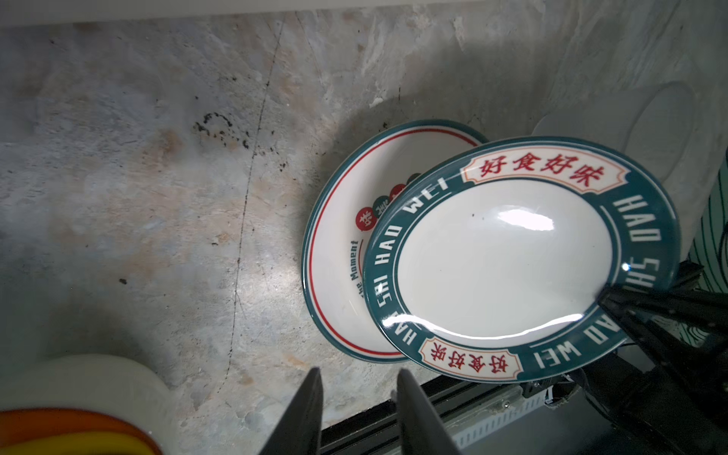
- Which side edge of the frame is the translucent cup at pixel 640,120 farthest from: left or right?
= left
- Does dragging the green-rimmed plate at pixel 534,220 leftward take it away from the middle of the image?
= no
- Would a gripper entering from the right border of the photo reach the translucent cup at pixel 640,120 sooner than one entering from the left border?
= yes
